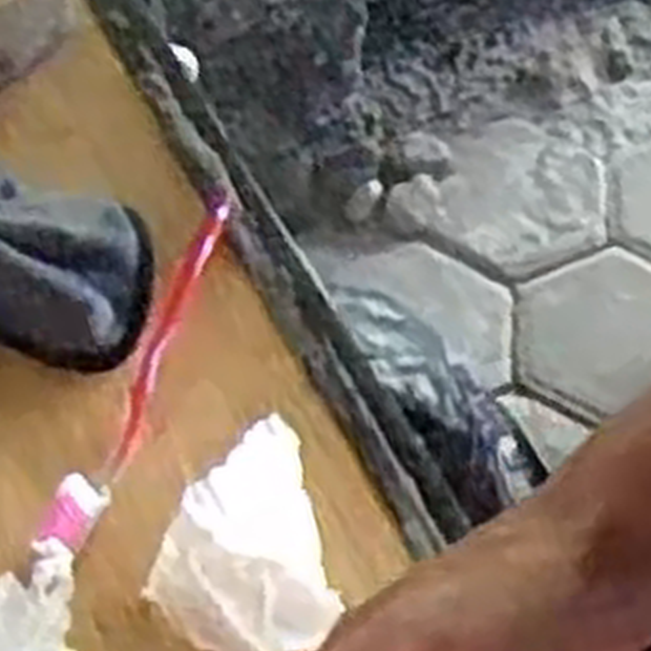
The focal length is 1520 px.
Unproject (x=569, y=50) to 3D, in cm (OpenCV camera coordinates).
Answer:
(27.8, -31.3, 172.7)

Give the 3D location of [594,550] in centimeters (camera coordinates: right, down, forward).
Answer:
(7.2, 6.0, 41.8)

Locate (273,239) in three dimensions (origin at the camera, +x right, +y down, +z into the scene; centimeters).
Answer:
(-2.3, -3.9, 68.9)

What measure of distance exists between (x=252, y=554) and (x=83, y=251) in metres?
0.165

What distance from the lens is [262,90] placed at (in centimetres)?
144.5

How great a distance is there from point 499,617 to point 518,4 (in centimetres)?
137.8

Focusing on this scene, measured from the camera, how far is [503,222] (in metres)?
1.624

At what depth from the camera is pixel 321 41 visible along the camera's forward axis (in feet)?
4.679

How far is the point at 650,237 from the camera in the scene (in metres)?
1.600

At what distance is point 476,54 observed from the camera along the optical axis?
170.1cm

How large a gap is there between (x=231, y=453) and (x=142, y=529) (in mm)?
48

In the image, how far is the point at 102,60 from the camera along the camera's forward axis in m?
0.762

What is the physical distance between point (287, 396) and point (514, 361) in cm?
91.1

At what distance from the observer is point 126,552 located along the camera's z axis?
604 mm

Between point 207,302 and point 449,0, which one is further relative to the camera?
point 449,0

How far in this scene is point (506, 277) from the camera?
1585 mm

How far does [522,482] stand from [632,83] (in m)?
0.772

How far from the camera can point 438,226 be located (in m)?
1.618

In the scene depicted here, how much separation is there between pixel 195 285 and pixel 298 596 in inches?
5.99
